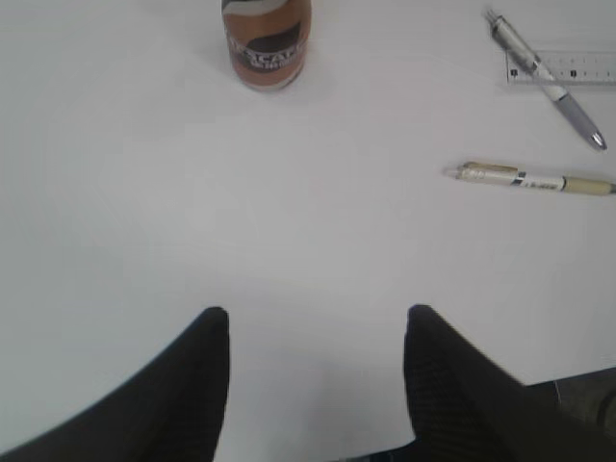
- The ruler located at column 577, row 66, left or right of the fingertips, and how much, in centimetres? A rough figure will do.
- right: 22 cm
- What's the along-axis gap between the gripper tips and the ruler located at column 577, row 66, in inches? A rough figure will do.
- about 12 in
